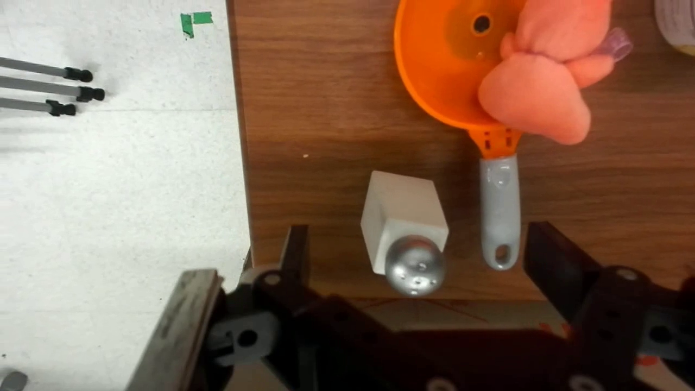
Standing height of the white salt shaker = 0.08m
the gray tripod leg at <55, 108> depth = 0.89m
